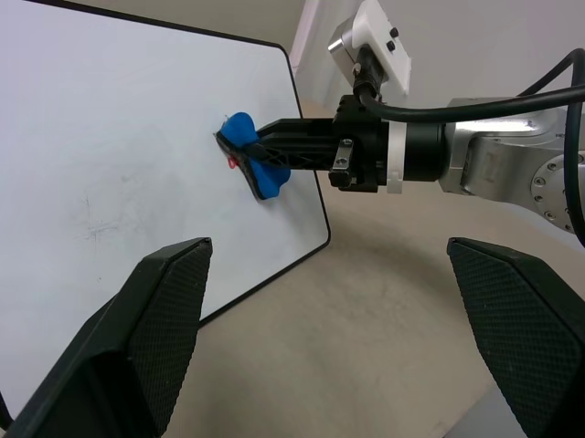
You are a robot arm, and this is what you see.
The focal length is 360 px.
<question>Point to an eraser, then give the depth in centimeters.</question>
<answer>(246,136), 27.3 centimeters</answer>
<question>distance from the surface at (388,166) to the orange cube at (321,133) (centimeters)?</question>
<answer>Not in view</answer>
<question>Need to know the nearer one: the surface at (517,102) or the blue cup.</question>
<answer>No blue cup visible</answer>
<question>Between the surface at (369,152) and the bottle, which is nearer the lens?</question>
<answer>Not in the image</answer>
